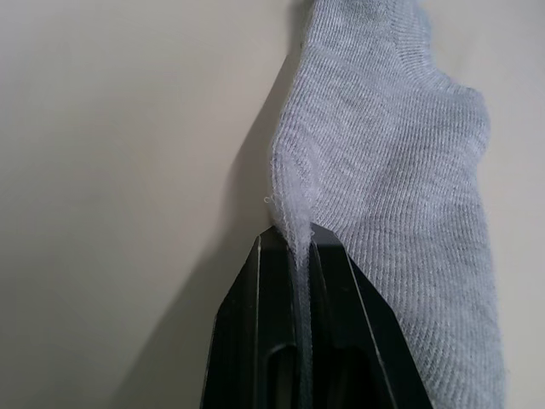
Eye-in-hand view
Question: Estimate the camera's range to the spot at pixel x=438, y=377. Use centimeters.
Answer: 6.9

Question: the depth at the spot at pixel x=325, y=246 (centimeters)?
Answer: 7.3

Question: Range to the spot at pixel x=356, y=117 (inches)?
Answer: 4.6

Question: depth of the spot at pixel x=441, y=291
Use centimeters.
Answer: 8.6

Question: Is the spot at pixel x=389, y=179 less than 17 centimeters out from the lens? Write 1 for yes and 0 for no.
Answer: 1

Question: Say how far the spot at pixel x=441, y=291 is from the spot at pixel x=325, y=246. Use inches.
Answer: 1.5

